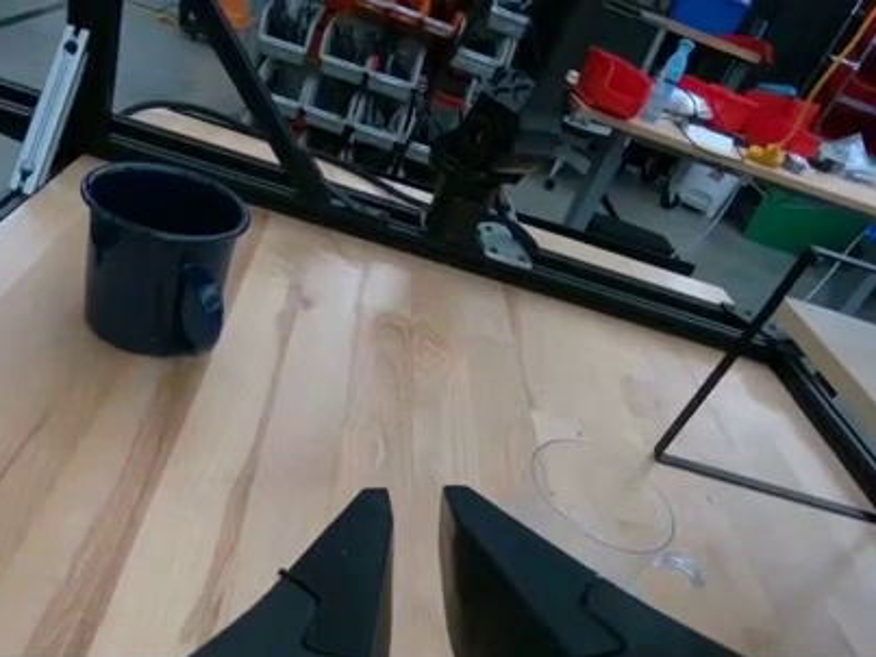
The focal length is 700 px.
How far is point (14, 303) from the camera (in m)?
0.446
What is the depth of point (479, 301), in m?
0.648
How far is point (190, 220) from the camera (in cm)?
46.9
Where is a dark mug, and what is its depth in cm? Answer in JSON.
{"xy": [155, 246], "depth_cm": 39.3}
